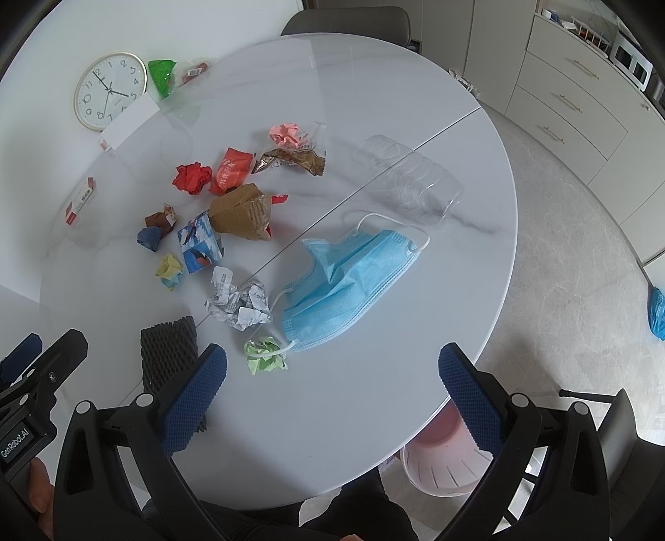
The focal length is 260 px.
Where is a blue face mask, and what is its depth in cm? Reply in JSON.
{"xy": [349, 283], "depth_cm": 21.4}
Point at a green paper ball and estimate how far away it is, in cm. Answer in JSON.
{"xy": [265, 354], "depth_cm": 22.6}
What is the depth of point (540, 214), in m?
1.036
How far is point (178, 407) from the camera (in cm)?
6.7
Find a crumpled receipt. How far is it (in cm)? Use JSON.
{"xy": [237, 301], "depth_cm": 23.5}
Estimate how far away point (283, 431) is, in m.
0.225
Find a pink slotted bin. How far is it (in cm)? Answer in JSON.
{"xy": [447, 454], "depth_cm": 48.3}
